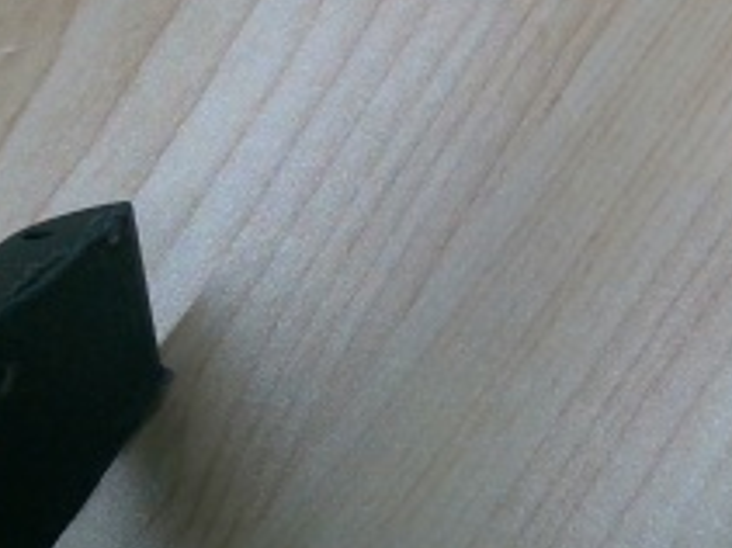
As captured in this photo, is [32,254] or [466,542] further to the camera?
[466,542]

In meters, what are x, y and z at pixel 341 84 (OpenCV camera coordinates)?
(-0.004, -0.033, 0.134)

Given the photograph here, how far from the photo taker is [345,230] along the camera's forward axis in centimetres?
12.7

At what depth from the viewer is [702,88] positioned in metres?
0.125

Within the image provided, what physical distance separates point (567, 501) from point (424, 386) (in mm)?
28

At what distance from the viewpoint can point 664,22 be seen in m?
0.129

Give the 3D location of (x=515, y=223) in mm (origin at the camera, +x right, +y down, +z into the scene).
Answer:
(25, -8, 124)

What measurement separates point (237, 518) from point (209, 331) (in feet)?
0.097

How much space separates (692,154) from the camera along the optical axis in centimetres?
12.2

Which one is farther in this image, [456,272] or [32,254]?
[456,272]

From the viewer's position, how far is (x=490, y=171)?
12.6cm

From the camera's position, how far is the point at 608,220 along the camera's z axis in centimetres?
12.1

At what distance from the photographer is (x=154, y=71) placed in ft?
0.457

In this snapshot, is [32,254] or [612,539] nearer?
[32,254]

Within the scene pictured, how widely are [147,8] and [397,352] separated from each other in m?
0.079

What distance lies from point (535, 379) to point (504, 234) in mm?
24

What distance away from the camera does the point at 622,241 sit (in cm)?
12.0

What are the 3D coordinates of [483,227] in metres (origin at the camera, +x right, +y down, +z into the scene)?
(0.020, -0.008, 0.124)

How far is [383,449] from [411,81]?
63 mm

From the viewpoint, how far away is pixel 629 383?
0.115 m

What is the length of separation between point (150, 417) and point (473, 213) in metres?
0.060
